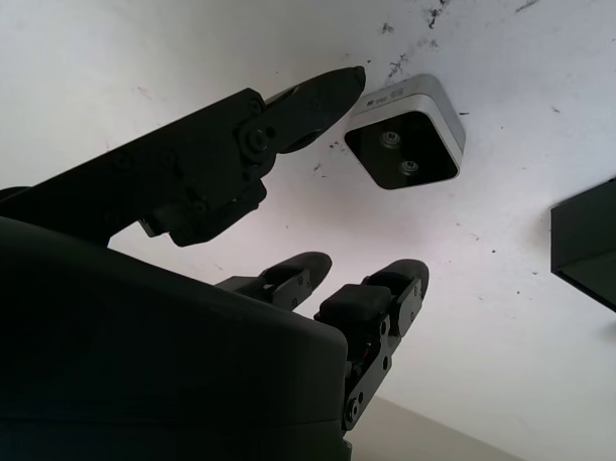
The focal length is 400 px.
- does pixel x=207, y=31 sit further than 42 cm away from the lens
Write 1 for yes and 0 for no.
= 0
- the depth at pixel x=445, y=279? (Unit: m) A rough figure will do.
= 0.29
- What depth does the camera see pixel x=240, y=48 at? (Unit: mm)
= 182
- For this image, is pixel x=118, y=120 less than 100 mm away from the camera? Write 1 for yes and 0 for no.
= 0
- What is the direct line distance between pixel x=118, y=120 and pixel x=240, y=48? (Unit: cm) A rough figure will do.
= 13
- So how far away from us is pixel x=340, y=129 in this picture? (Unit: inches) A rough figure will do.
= 8
